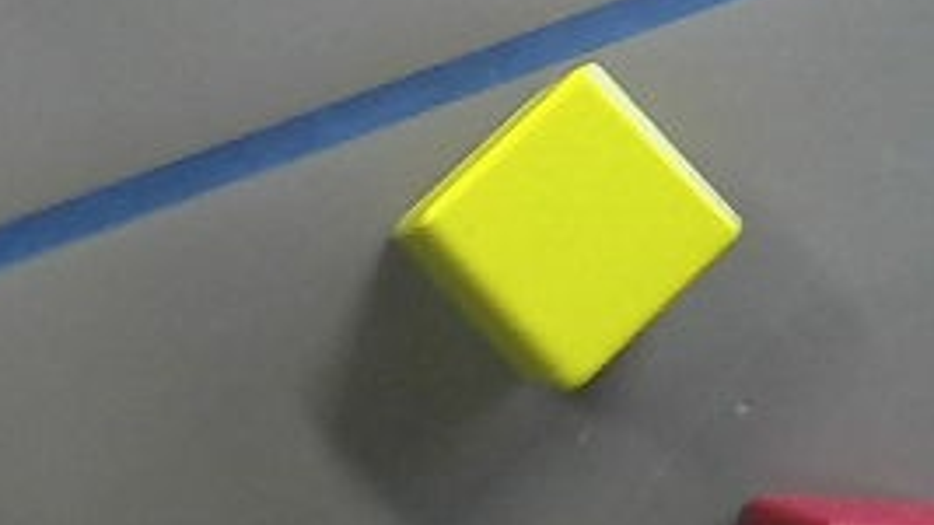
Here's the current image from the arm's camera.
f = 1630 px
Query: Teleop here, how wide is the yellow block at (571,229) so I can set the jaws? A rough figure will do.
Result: 6 cm
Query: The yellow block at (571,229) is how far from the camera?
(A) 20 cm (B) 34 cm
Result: B
